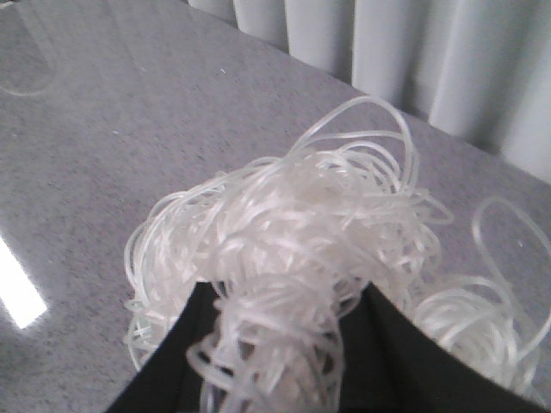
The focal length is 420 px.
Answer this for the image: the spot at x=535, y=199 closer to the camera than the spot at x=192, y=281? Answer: no
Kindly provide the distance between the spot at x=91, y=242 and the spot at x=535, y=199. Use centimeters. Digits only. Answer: 51.7
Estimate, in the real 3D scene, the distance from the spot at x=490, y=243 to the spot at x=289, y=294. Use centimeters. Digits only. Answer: 42.5
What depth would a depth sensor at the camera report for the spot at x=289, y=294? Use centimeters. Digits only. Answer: 10.2
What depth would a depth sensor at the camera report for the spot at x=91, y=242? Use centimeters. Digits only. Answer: 50.3
